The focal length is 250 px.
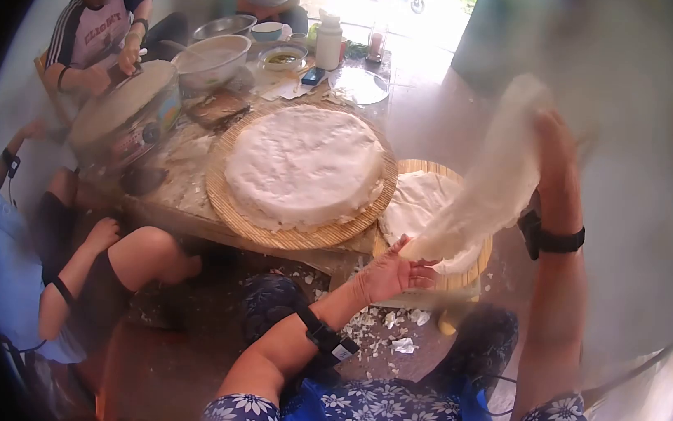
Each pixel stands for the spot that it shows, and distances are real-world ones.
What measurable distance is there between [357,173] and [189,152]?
0.41 m

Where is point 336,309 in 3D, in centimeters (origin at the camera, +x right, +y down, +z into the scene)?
(-0.3, 15.1, 36.6)

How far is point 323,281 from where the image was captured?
0.88 metres

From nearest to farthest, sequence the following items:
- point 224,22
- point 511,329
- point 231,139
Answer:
point 511,329
point 231,139
point 224,22

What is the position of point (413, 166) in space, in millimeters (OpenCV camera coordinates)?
(263, -151, 835)

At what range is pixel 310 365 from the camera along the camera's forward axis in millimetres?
501

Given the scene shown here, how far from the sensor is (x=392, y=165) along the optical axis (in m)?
0.56

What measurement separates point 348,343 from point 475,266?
505 mm

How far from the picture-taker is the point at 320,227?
18.31 inches

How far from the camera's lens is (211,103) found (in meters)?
0.62

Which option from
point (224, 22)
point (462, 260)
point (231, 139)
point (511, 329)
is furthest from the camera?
point (224, 22)

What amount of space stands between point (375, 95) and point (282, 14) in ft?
3.76

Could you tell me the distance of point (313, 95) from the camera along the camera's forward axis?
2.267 feet

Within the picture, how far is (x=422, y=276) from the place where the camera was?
403 mm

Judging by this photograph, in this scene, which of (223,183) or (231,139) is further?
(231,139)

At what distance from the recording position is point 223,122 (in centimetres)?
60.6

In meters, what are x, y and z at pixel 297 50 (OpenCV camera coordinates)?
(-0.155, -0.578, 0.778)

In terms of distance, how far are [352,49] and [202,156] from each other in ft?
2.28

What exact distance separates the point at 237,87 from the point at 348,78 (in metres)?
0.37

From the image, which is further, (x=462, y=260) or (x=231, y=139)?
(x=462, y=260)

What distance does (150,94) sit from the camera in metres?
0.43

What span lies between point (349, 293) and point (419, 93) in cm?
169.0

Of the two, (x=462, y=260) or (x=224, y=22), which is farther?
(x=224, y=22)
